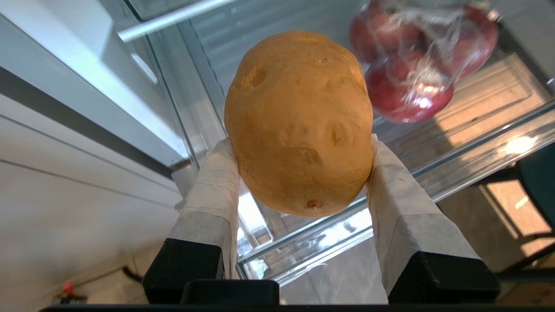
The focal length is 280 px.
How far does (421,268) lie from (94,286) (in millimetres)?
1331

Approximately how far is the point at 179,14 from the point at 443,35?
0.836 ft

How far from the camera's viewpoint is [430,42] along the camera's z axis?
28.2 centimetres

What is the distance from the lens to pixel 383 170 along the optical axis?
0.333 ft

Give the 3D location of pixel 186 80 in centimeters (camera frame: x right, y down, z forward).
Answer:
(-10.3, -8.4, 30.9)

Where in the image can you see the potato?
(299, 121)

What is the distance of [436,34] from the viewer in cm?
28.4

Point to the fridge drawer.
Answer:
[433, 173]

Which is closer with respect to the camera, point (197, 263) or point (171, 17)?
point (197, 263)

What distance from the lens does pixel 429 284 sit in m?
0.06

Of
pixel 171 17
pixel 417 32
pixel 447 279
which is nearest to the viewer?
pixel 447 279

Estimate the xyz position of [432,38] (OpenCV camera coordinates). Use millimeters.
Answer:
(156, -120, 283)

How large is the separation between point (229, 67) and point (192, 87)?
77 mm

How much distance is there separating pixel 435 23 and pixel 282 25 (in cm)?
18.6

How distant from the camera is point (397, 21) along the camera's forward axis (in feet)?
0.94

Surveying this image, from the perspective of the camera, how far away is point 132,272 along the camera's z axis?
107.1 centimetres

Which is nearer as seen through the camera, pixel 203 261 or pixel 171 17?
pixel 203 261

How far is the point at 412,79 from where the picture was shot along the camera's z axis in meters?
0.27

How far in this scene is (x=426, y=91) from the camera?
0.27 m
